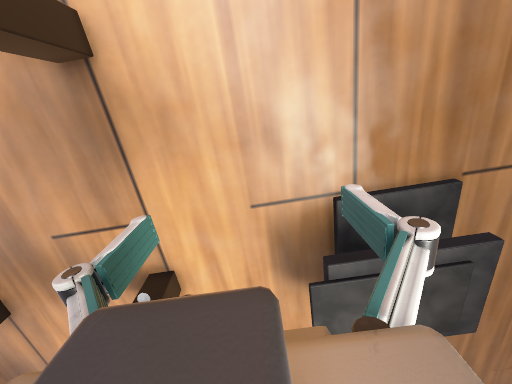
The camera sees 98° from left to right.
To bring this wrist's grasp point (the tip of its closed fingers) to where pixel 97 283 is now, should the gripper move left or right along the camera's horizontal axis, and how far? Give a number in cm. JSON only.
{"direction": "left", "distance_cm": 7.7}

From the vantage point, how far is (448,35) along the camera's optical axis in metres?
0.231

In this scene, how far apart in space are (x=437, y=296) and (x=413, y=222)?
187 millimetres

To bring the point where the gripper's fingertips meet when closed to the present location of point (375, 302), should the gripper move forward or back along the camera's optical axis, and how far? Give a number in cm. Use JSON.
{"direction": "back", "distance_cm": 10.0}

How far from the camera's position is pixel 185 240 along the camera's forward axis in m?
0.316

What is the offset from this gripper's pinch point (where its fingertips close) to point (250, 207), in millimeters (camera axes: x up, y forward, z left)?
(-4, 127, 0)

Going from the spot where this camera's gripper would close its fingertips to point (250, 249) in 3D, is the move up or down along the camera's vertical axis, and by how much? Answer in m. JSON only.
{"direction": "down", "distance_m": 0.067}

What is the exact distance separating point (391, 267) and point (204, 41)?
0.834ft

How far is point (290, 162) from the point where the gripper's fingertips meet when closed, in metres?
0.129

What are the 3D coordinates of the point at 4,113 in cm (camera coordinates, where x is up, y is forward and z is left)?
(8.7, 24.7, 28.0)

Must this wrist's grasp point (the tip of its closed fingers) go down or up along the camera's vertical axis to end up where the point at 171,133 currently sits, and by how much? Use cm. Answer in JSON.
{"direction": "up", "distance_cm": 8.6}

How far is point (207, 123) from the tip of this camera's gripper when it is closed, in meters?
0.138

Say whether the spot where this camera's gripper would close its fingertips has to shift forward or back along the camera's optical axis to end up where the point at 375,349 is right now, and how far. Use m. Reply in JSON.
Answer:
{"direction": "back", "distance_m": 0.129}

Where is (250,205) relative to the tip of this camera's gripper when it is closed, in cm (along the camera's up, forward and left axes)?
(-0.1, 12.6, 0.0)

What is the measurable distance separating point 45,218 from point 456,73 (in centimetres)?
53.1

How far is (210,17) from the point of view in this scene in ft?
0.722

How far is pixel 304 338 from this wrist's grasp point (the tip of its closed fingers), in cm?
12.5

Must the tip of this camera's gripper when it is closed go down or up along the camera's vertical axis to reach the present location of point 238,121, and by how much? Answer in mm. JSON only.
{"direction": "up", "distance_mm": 99}

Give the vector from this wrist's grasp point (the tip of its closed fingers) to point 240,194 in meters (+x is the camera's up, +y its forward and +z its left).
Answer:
(0.014, 0.120, 0.013)

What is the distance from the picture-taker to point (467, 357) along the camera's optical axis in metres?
0.433
